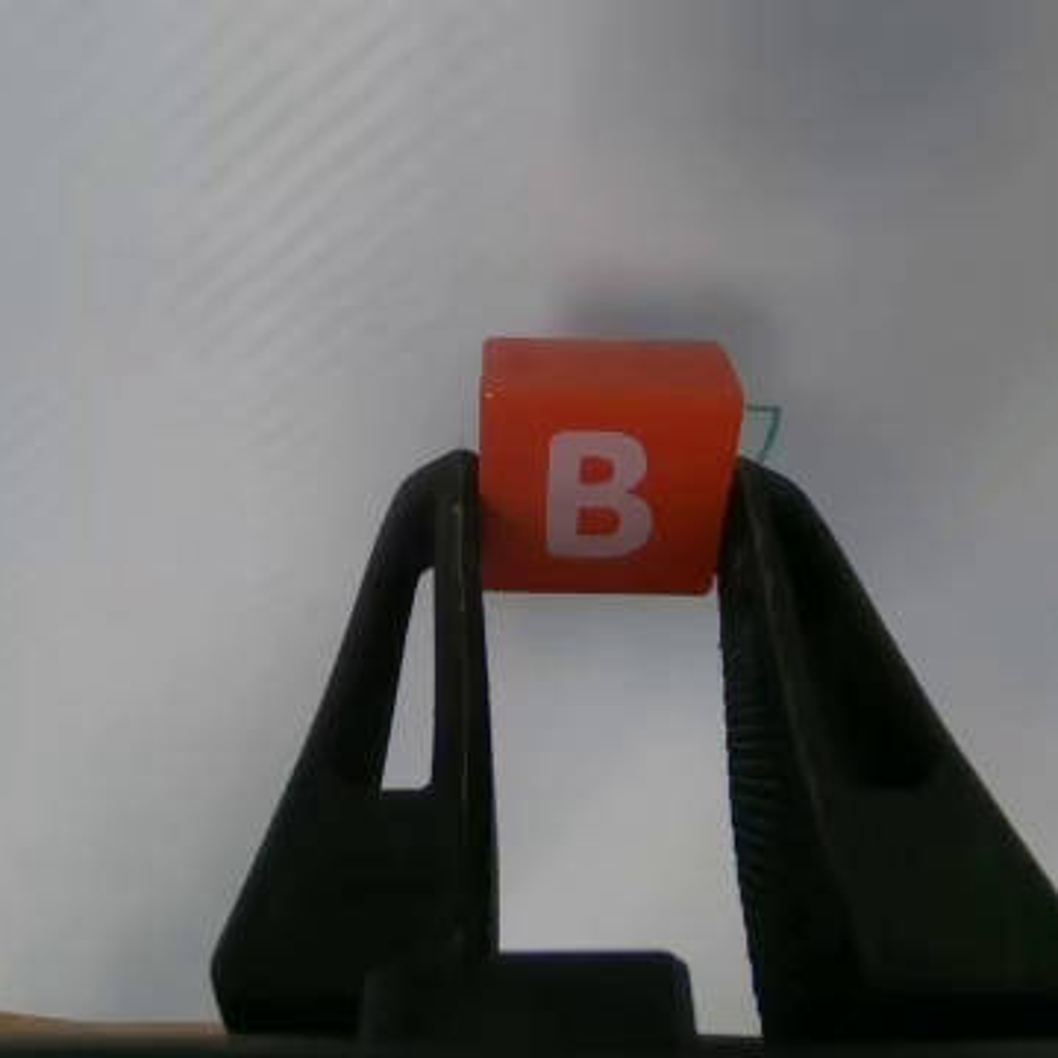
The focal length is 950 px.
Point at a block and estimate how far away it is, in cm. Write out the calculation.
Location: (609, 412)
Edges: (480, 465), (733, 465)
Apparent span = 733 - 480 = 253 px
Physical span: about 3.1 cm
Distance from the camera = focal length * physical span / apparent span = 950 * 3.1 / 253 = 11.6 cm
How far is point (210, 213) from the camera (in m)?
0.152
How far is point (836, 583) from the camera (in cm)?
10.1
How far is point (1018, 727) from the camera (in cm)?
20.6
